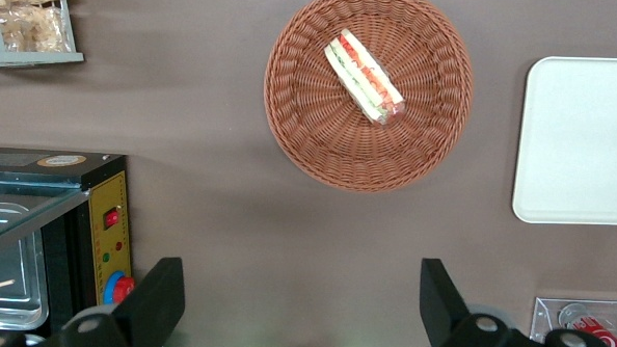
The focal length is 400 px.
<question>How far is the sandwich laterally from where the fingertips are? (in meters)</question>
<answer>0.050 metres to the right</answer>
<question>In the approach direction, what's the distance between the fingertips and the sandwich? (in meters)</question>
<answer>roughly 0.376 metres</answer>
<question>State the up/down offset of the sandwich from the gripper's pointing line in the gripper frame. (in meters)</question>
<answer>0.069 metres up</answer>
